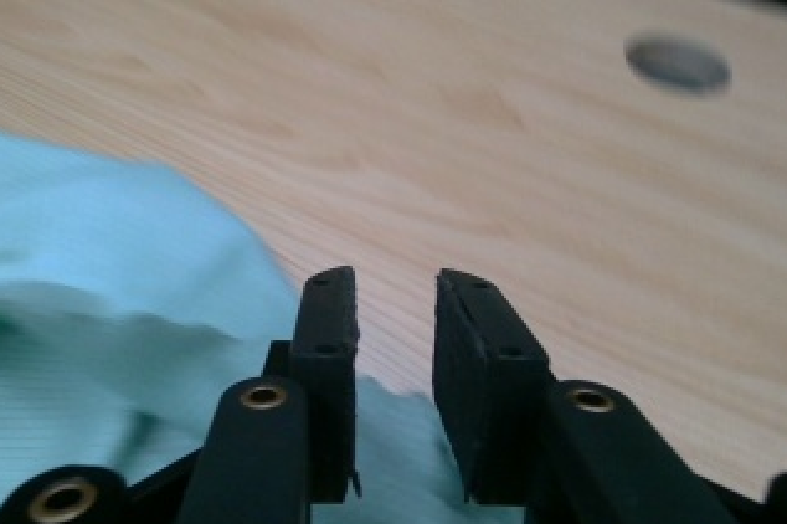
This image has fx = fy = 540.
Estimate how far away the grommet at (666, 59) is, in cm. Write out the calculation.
Physical size ≈ 4.9 cm
Edge pixels: (626, 48), (728, 78)
Apparent size = √((728 − 626)² + (78 − 48)²) = 106 px
Distance = focal length × physical size ÷ apparent size = 540 × 4.9 ÷ 106 = 25.0 cm
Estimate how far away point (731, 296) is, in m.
0.179
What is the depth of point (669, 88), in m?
0.247
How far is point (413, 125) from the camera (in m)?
0.227
